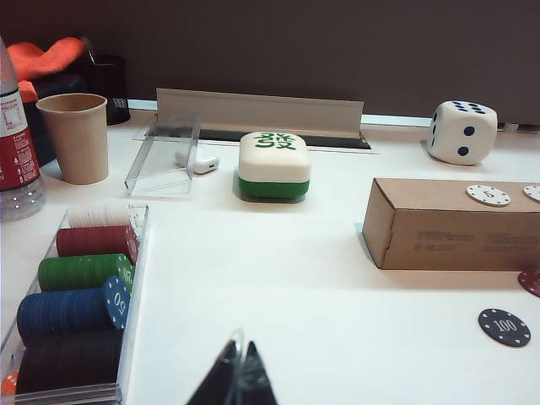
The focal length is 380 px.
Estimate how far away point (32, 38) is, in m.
0.66
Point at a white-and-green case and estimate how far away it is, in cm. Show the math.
Position in the image: (273, 164)
Edge pixels: (238, 166), (311, 168)
Size in pixels = √((311 - 238)² + (168 - 166)²) = 73 px
Actual size ≈ 8.4 cm
Distance from the camera = focal length × actual size / size in pixels = 380 × 8.4 / 73 = 43.7 cm
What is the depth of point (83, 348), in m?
0.23
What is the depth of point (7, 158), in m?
0.36
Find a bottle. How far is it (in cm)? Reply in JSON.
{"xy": [13, 143], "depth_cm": 36.0}
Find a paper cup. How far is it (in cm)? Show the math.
Position in the image: (73, 137)
Edge pixels: (71, 94), (73, 183)
Size in pixels = √((73 - 71)² + (183 - 94)²) = 89 px
Actual size ≈ 10.8 cm
Distance from the camera = focal length × actual size / size in pixels = 380 × 10.8 / 89 = 46.1 cm
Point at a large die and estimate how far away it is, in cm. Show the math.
Position in the image: (462, 131)
Edge pixels: (454, 164), (471, 101)
Size in pixels = √((471 - 454)² + (164 - 101)²) = 65 px
Actual size ≈ 10.7 cm
Distance from the camera = focal length × actual size / size in pixels = 380 × 10.7 / 65 = 62.6 cm
